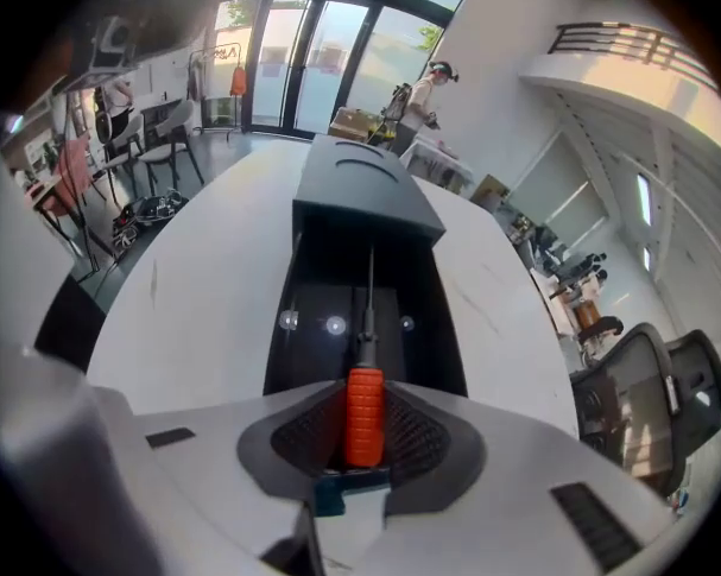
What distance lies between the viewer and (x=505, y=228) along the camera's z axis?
290.3 centimetres

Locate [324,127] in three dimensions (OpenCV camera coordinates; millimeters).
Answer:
(-625, -2721, 2447)

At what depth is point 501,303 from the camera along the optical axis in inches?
11.69

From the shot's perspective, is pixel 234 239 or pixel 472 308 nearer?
pixel 234 239

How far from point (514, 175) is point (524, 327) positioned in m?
3.992

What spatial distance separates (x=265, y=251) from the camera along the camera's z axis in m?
0.217

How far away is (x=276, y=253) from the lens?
220 mm

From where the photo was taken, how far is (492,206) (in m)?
2.687

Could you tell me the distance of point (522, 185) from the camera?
8.522 feet

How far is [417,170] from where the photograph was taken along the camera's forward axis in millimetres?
1626

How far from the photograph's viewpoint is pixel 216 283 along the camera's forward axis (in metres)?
0.176

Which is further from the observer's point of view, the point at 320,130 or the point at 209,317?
the point at 320,130

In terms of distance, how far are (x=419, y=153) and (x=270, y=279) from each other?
178.3 centimetres

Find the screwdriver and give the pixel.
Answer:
(362,381)

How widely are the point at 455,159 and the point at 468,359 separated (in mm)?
2001

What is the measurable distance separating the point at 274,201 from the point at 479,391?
1.394 ft

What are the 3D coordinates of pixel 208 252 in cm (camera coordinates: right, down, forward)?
(-19.6, -4.7, 19.2)

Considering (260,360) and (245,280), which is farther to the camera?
(245,280)
